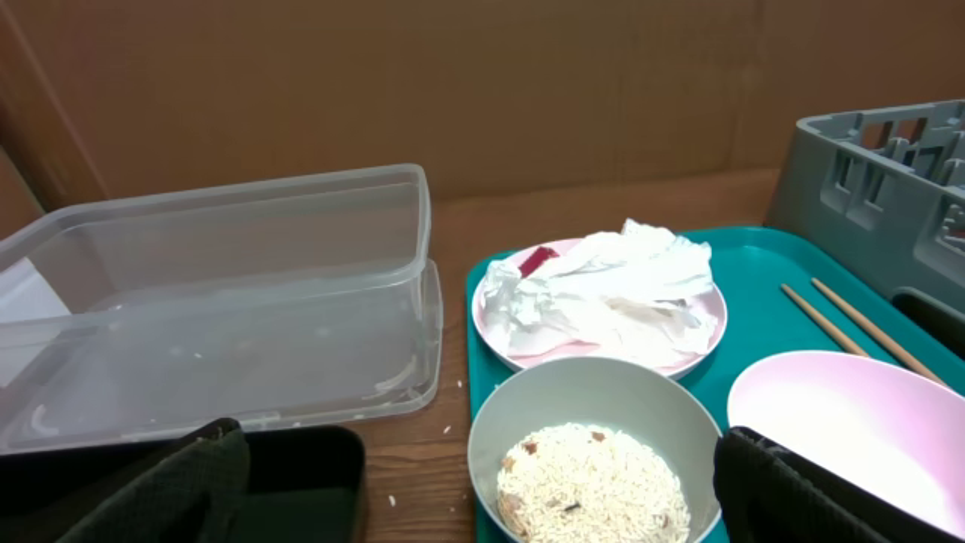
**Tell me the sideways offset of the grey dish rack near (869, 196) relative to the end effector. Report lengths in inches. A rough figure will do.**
11 inches to the right.

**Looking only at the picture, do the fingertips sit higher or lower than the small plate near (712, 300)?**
Lower.

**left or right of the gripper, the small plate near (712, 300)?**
Right.

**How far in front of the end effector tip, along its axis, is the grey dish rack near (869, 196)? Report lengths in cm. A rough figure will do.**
28 centimeters.

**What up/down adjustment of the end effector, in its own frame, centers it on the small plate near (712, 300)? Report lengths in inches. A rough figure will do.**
4 inches down.

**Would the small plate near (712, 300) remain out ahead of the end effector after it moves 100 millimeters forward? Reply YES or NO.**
YES.

